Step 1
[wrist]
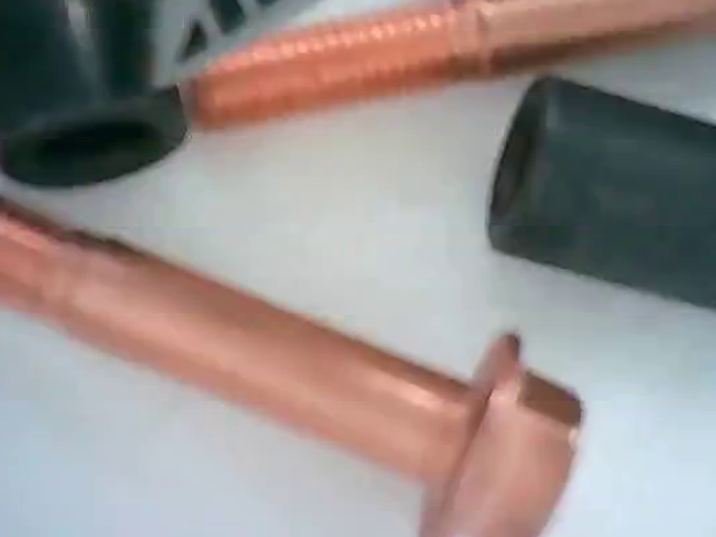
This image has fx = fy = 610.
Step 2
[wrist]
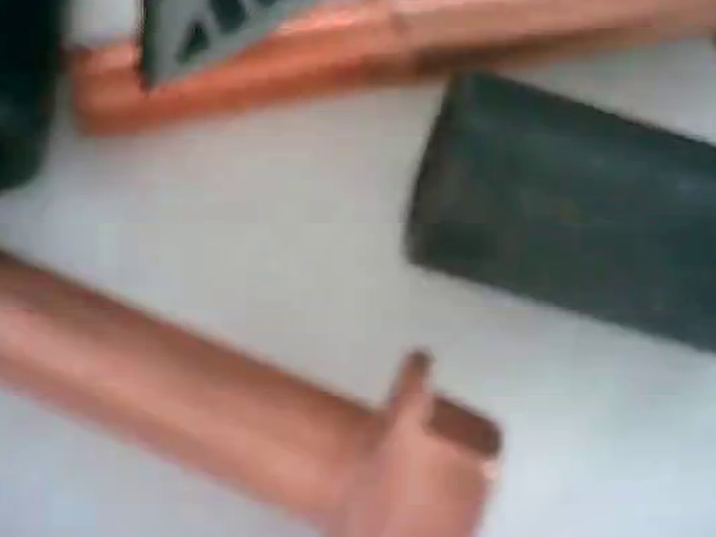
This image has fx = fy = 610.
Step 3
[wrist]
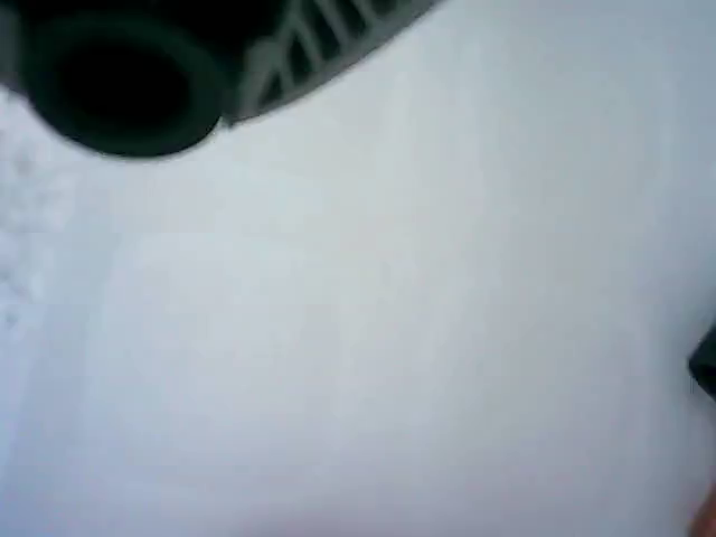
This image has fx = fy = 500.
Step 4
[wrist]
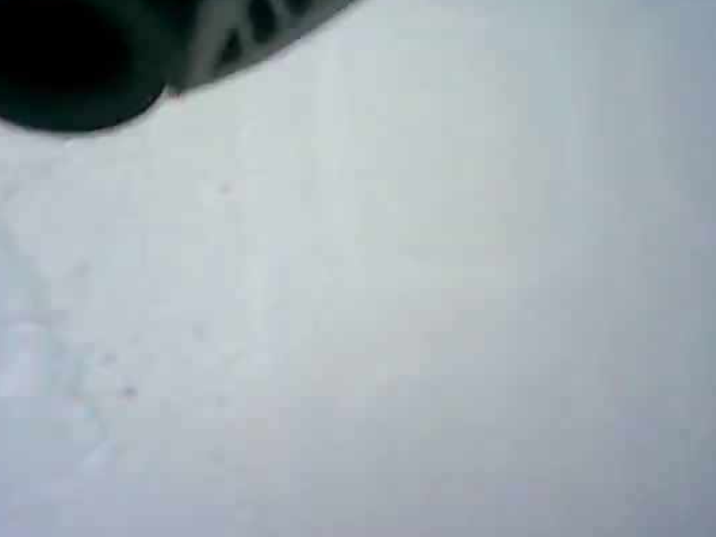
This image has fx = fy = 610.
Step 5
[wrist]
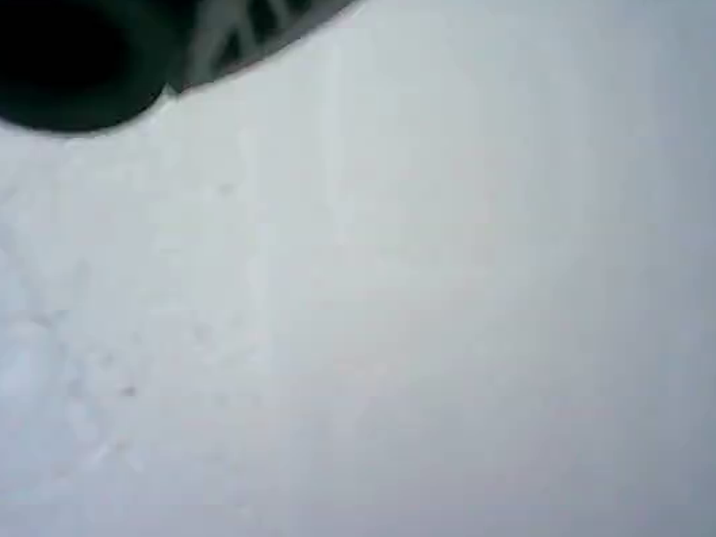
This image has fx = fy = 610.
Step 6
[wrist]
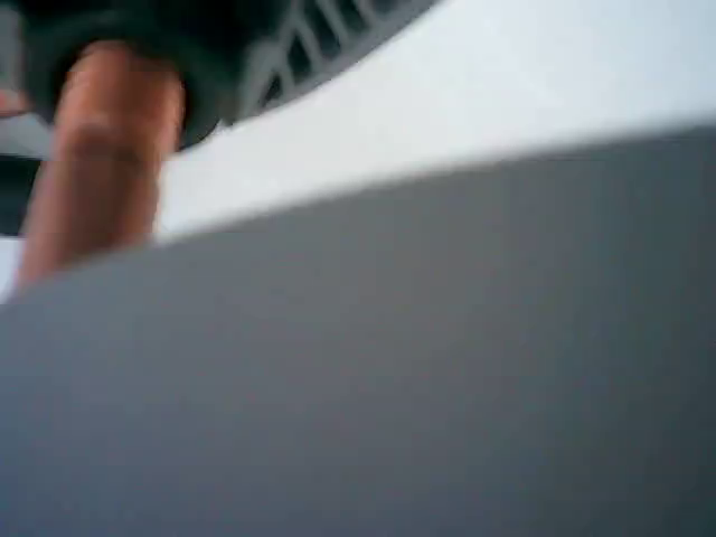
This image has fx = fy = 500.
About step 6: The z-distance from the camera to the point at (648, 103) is 0.368 m.
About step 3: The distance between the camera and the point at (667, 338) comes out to 0.258 m.
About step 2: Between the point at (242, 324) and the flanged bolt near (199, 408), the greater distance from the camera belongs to the point at (242, 324).
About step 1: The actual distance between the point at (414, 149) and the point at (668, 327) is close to 0.083 m.
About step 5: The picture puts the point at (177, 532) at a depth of 0.279 m.
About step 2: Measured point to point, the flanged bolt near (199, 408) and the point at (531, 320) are 0.078 m apart.
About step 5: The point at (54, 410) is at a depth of 0.271 m.
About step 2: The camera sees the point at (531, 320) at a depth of 0.146 m.
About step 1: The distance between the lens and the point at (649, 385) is 0.168 m.
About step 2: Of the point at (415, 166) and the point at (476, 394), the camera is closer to the point at (415, 166).
